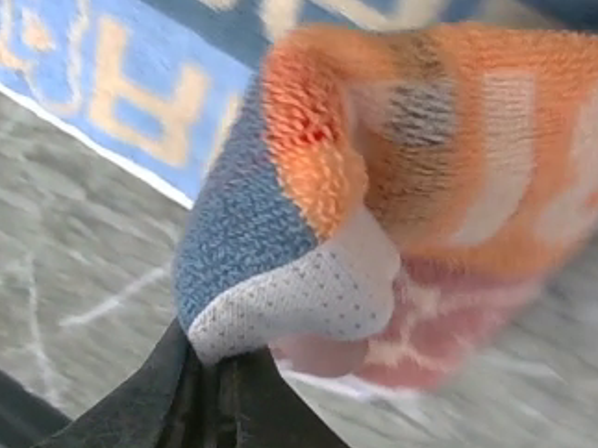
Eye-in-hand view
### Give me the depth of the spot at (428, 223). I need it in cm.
13.1 cm

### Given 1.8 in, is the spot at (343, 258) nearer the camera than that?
no

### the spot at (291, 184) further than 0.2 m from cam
no

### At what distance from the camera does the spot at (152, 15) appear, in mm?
179 mm

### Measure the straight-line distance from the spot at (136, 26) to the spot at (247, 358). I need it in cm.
10.7 cm

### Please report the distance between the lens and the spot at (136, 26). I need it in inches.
7.3 in

